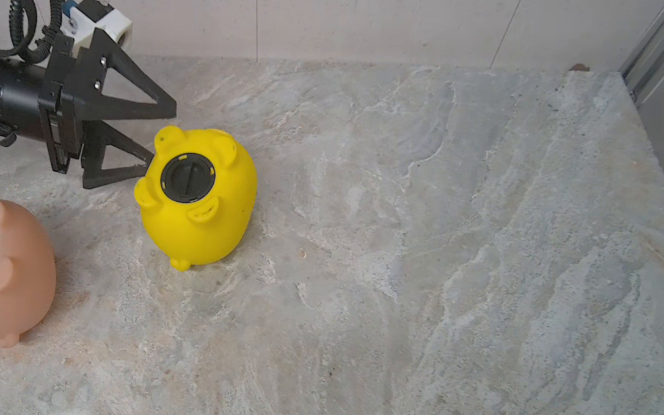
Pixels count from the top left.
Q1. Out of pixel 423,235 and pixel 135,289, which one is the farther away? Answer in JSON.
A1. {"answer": "pixel 423,235"}

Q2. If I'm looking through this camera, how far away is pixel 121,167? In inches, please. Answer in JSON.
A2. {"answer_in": 15.0}

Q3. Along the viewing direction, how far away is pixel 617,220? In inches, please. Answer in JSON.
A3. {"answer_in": 18.6}

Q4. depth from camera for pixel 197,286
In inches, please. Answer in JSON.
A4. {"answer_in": 14.4}

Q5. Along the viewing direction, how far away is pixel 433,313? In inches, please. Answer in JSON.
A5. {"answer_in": 15.1}

